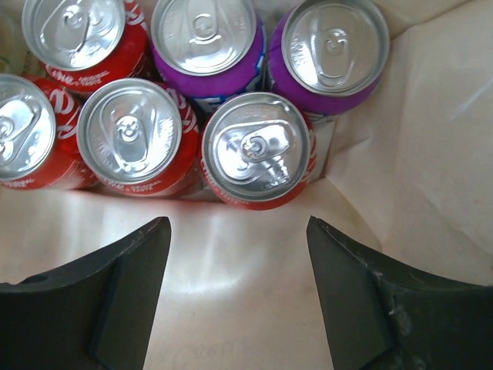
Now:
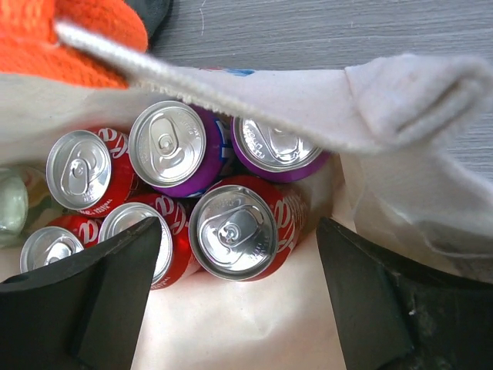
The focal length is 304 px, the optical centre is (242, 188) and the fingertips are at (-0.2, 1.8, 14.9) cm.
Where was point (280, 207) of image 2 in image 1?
[312, 137]
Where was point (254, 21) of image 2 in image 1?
out of view
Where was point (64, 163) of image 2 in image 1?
[54, 6]
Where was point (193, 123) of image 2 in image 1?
[241, 14]
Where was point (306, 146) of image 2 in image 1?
[354, 75]
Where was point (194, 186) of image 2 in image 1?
[216, 88]
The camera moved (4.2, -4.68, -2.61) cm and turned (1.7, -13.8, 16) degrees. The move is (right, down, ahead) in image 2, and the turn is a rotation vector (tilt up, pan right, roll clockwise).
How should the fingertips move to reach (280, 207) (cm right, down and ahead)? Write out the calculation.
In image 1: (312, 137)
Lens distortion: small
With the camera's turn undone = (312, 137) rotated by (-1.7, 13.8, -16) degrees = (376, 113)
Parallax in x = 376 - 280 = 96 px
Pixels from centre = 376 - 242 = 134 px
Depth = (focal length * move right - pixels from centre * move ahead) / parallax = (304 * 4.2 - 134 * (-2.61)) / 96 = (1276.8 - (-349.74)) / 96 = 1626.54 / 96 = 16.9 cm
Right of the camera = (x - centre x) * depth / focal length = (280 - 242) * 16.9 / 304 = 2.1 cm
Down from the camera = (y - centre y) * depth / focal length = (207 - 188) * 16.9 / 304 = 1.1 cm
Offset = (right, down, depth) - fingertips = (2.1, 1.1, 16.9) - (-0.2, 1.8, 14.9) = (2.3, -0.7, 2.0) cm
If I closed now, would that point be between the fingertips? no
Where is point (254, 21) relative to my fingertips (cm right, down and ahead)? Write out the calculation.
In image 1: out of view, so can't triangulate
Estimated depth ~ 28.9 cm
Right of the camera ~ 1.2 cm
Down from the camera ~ -16.1 cm
Offset = (right, down, depth) - fingertips = (1.2, -16.1, 28.9) - (-0.2, 1.8, 14.9) = (1.4, -17.9, 14.0) cm
If I closed now, would that point be between the fingertips? no
